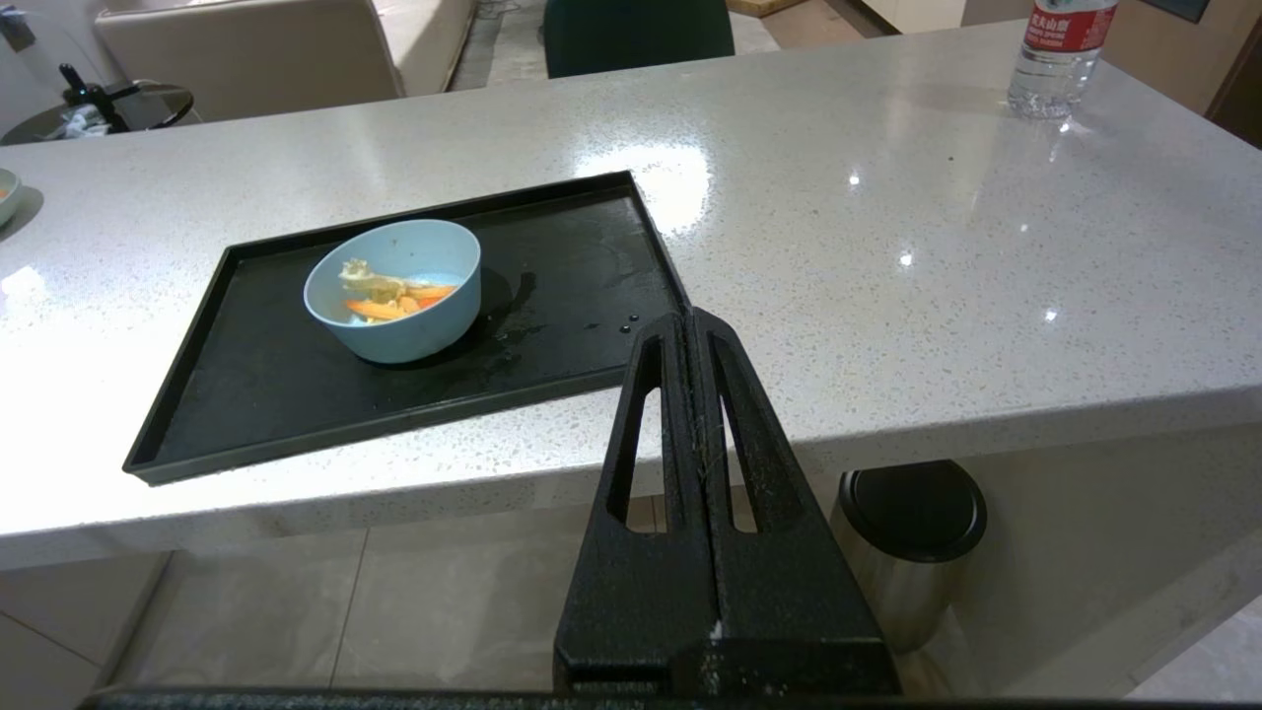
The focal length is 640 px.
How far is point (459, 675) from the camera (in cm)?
112.2
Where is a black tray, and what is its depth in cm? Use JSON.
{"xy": [247, 414], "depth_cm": 40.6}
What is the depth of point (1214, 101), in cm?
197.2
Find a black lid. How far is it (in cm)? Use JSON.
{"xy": [912, 533], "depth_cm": 90.8}
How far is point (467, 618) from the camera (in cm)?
119.6
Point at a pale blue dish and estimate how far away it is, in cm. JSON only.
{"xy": [394, 289], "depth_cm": 45.7}
